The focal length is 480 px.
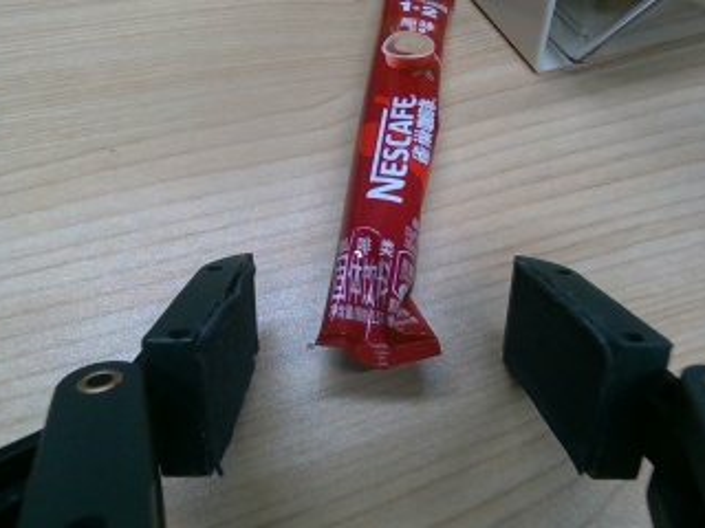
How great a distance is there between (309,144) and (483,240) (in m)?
0.06

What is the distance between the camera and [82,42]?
0.16 meters

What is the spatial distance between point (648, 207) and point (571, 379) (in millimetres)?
83

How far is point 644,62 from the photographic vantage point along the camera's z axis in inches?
6.46

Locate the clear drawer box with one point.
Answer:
(573,27)

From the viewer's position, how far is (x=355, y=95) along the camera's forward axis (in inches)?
6.00

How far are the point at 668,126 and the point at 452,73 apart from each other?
0.07 metres

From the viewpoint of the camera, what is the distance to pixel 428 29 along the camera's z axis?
0.504 feet

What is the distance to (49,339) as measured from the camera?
0.357 feet

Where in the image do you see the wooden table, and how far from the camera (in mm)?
(69, 141), 139 mm

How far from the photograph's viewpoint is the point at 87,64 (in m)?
0.16

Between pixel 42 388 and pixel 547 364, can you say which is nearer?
pixel 547 364

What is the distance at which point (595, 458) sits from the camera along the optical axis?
71 mm

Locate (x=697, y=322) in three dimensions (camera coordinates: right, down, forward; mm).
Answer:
(83, 14, 117)

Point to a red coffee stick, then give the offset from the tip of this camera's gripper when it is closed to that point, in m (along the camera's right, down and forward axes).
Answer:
[391,188], offset (0.003, -0.026, 0.001)

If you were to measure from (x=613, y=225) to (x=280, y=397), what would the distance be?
9.8 centimetres

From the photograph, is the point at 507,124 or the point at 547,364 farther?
the point at 507,124

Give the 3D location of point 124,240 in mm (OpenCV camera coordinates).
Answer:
(-60, -6, 123)

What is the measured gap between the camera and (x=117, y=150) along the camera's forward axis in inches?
5.42

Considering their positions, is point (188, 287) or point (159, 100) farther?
point (159, 100)
